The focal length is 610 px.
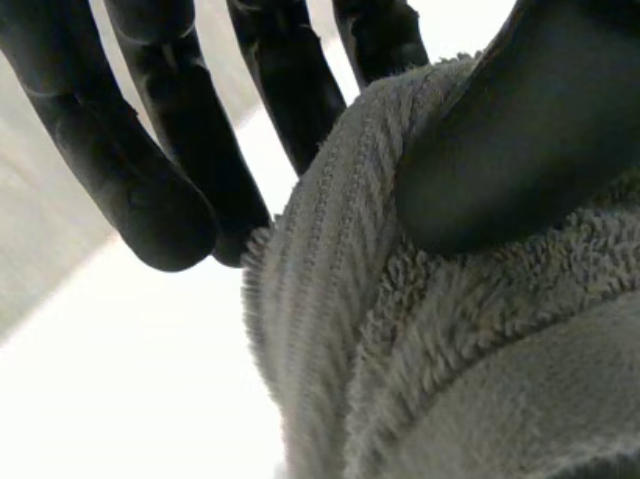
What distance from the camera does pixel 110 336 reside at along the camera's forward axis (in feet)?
1.742

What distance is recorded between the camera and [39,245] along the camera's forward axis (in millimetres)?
679

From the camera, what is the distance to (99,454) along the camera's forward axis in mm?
413

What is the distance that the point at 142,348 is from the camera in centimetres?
48.4

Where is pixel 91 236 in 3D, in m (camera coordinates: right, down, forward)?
(-0.260, -0.003, 0.706)

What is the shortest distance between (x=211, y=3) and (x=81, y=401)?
0.490 metres

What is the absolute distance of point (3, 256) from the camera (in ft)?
2.170

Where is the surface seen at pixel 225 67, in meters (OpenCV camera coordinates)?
(-0.115, -0.209, 0.765)

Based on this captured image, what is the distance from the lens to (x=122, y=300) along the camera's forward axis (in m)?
0.572

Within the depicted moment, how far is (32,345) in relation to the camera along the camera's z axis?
2.007 feet

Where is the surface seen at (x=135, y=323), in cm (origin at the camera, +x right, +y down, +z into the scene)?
(-15.7, 7.2, 52.2)

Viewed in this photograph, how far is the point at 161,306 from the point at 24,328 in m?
0.240

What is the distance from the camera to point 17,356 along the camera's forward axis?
2.006ft

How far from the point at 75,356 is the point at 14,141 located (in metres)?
0.257

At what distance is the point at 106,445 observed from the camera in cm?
41.7
